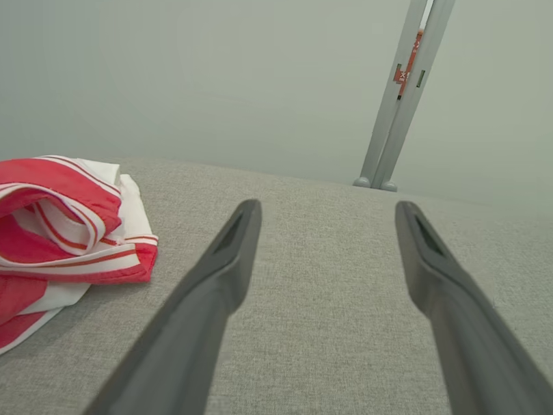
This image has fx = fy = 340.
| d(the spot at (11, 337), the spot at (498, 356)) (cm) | 25.6 |
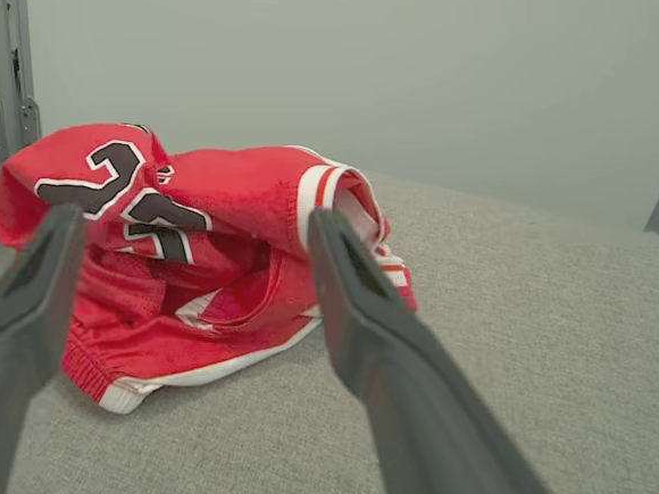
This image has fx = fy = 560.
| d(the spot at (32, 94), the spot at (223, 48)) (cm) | 38.0 |
